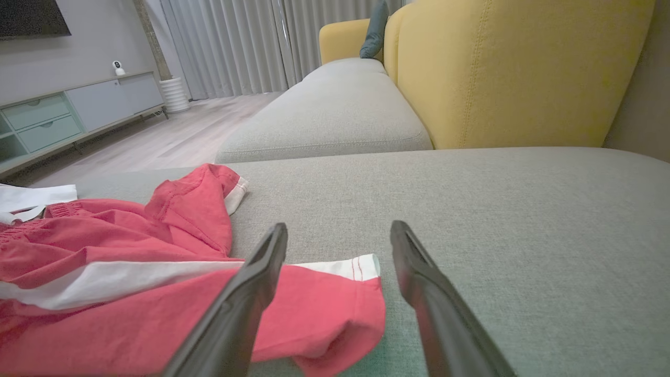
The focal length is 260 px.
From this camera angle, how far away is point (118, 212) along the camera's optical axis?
23.6 centimetres

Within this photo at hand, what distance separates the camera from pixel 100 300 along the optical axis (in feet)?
0.544

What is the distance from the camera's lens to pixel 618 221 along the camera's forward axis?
22.1 centimetres

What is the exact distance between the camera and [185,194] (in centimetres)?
25.1

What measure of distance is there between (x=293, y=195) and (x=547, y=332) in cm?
25.4

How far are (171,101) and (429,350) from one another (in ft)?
12.431

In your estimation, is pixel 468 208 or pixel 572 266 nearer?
pixel 572 266

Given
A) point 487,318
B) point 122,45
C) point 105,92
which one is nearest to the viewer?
point 487,318

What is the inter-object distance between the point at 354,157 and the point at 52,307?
36.3 cm

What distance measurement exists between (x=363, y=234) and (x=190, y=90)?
14.487 feet

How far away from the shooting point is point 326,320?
13.9 cm

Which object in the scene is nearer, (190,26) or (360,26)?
(360,26)

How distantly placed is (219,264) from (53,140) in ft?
8.326

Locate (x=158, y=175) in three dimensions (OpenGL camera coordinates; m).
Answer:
(-0.309, 0.060, -0.445)

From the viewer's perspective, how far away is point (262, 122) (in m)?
0.727

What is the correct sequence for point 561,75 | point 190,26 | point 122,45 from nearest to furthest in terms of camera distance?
point 561,75 < point 122,45 < point 190,26

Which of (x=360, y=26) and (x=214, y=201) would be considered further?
(x=360, y=26)

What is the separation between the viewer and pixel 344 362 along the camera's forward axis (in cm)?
13.3

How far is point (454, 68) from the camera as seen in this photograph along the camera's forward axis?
0.504 m

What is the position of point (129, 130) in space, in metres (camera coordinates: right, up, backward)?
(-2.158, 0.831, -2.635)

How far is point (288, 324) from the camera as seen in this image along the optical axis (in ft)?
0.460

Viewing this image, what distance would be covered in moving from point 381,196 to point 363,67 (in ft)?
5.272

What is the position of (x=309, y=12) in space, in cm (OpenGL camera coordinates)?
(-32.6, 243.4, -312.9)
